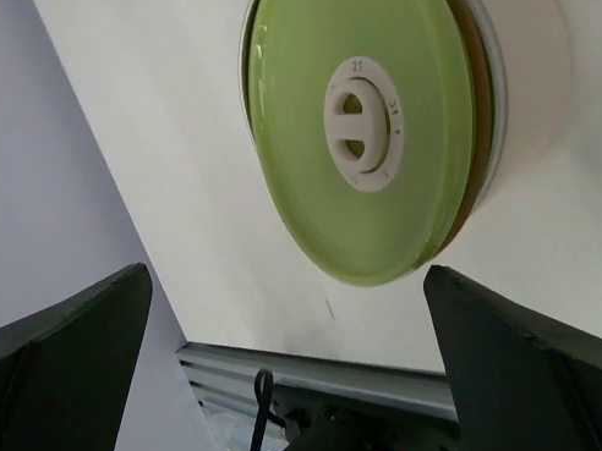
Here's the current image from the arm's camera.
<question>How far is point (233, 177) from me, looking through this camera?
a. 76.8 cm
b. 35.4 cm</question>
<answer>b</answer>
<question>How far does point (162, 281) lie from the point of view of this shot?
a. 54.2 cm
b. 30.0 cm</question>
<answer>a</answer>
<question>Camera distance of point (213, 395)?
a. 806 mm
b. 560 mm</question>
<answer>b</answer>
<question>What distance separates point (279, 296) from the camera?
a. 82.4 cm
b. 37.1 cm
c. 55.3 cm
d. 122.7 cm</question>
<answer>b</answer>
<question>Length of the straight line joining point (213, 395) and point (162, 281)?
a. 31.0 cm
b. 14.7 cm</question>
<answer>b</answer>
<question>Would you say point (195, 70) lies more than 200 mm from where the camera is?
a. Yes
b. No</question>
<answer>a</answer>
